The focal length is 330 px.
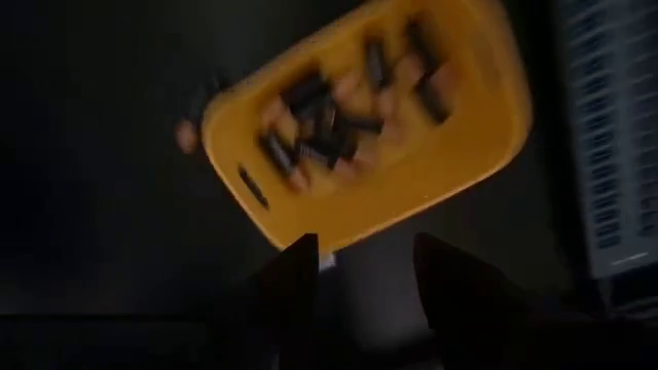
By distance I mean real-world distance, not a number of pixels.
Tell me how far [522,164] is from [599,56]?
80 millimetres

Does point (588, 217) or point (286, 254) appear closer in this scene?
point (286, 254)

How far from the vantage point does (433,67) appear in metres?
0.199

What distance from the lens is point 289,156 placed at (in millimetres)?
221

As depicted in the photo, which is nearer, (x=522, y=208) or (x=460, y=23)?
(x=460, y=23)

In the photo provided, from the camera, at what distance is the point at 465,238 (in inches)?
10.68

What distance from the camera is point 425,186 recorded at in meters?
0.199

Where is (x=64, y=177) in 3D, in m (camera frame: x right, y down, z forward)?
(-0.199, -0.007, 0.248)

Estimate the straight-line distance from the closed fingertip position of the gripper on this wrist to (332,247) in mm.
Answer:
96

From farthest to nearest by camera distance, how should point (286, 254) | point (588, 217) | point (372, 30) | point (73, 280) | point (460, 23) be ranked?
point (73, 280), point (588, 217), point (372, 30), point (460, 23), point (286, 254)

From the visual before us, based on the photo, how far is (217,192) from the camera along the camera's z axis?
0.833 feet

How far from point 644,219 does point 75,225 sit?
430mm

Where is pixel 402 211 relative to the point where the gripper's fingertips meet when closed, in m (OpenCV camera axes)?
(0.030, -0.004, 0.086)

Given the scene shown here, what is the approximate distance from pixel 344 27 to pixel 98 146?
0.623ft

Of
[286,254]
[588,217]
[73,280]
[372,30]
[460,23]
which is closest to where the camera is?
[286,254]

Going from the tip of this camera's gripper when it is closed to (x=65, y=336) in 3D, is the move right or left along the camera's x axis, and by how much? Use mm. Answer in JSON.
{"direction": "left", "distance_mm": 40}

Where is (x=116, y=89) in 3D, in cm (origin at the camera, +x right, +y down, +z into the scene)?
(-14.1, -6.3, 21.9)

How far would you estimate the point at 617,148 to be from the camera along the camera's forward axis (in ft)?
0.700

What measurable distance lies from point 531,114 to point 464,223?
92 mm

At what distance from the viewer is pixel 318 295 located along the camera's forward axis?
301mm

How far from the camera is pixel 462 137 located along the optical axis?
20.0 centimetres

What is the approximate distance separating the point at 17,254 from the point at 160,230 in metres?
0.130

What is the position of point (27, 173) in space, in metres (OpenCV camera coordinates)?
(-0.225, -0.010, 0.247)

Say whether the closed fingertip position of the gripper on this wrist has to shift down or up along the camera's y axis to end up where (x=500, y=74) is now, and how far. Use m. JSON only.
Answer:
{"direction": "up", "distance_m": 0.073}

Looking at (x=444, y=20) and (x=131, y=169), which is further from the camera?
(x=131, y=169)

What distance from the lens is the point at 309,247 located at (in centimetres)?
9.3
